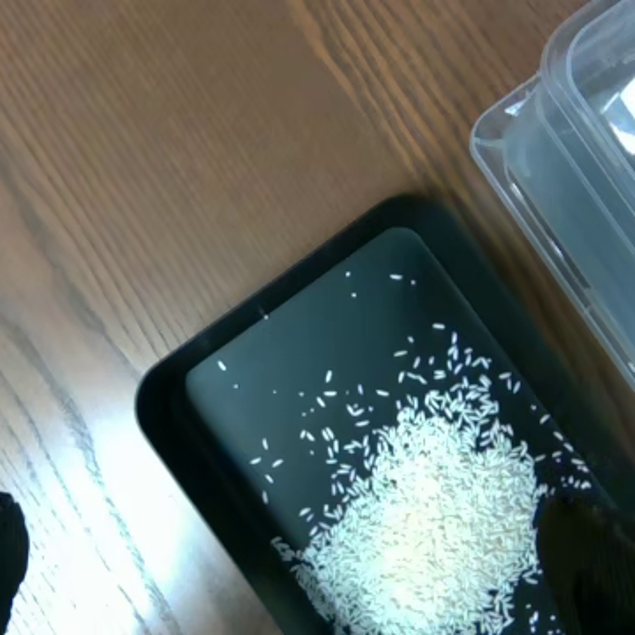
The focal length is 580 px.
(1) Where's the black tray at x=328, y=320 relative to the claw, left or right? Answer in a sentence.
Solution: The black tray at x=328, y=320 lies to the gripper's right.
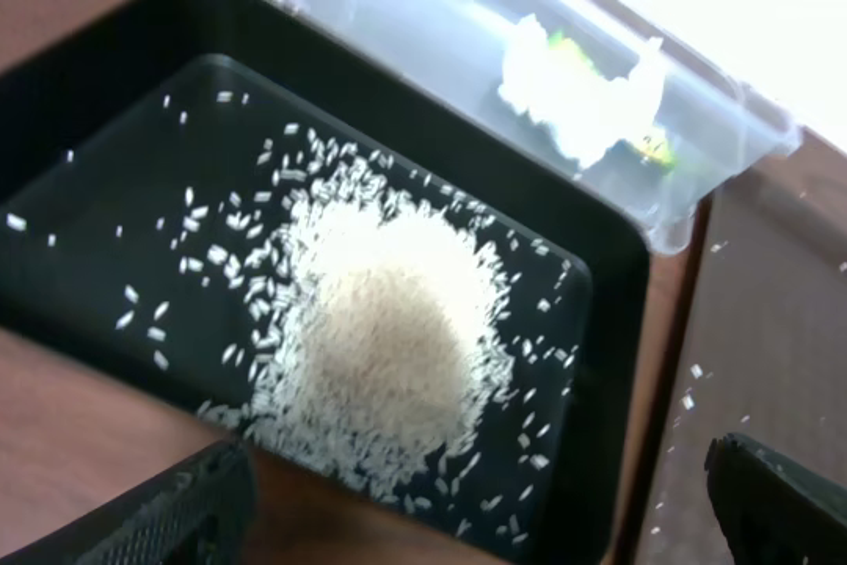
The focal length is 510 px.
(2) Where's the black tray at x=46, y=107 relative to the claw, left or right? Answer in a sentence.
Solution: The black tray at x=46, y=107 lies to the gripper's left.
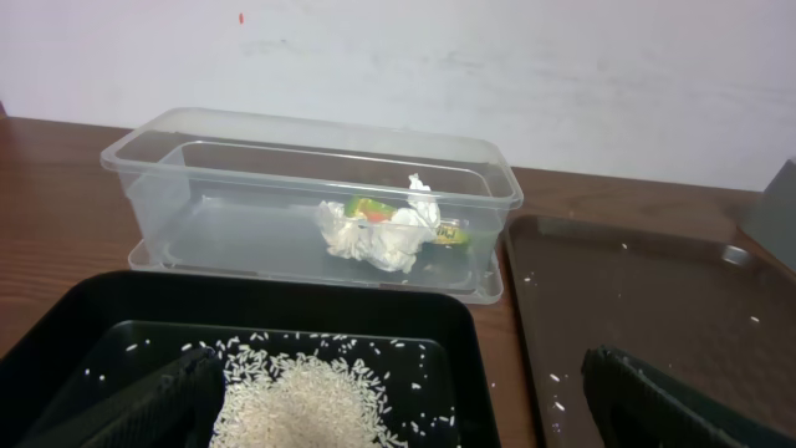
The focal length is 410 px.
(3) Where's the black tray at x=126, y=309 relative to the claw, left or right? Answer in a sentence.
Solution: The black tray at x=126, y=309 lies to the gripper's left.
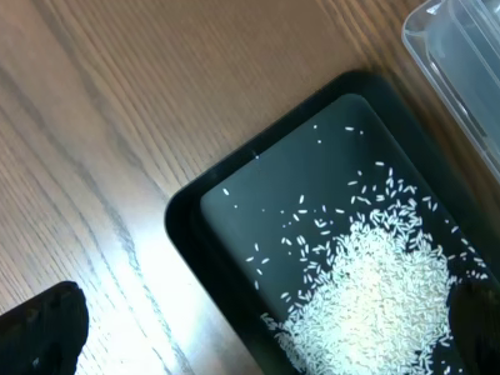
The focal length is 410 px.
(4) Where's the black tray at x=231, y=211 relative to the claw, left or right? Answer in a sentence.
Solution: The black tray at x=231, y=211 lies to the gripper's left.
